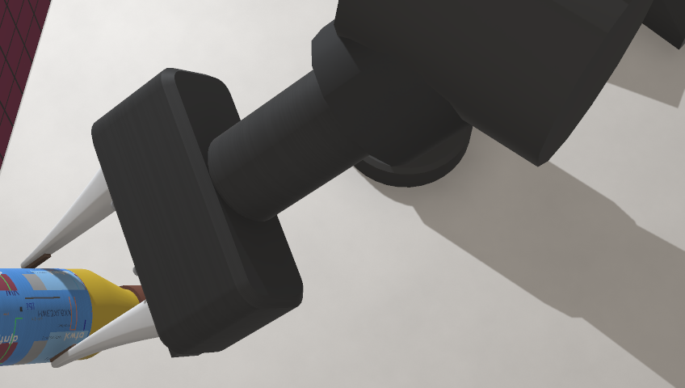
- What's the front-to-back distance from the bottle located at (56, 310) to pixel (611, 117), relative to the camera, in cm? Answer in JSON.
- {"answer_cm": 49.0}
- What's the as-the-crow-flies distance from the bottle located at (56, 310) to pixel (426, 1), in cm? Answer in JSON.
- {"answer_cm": 26.6}
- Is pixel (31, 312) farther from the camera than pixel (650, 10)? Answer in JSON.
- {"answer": false}
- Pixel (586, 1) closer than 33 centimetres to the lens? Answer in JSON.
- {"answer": false}
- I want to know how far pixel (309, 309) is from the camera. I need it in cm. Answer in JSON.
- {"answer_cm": 104.1}
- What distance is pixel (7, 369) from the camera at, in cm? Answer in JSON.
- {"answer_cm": 101.9}
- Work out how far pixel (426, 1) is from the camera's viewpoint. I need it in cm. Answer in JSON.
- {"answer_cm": 47.0}
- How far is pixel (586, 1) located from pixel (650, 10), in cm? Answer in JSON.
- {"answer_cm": 70.6}
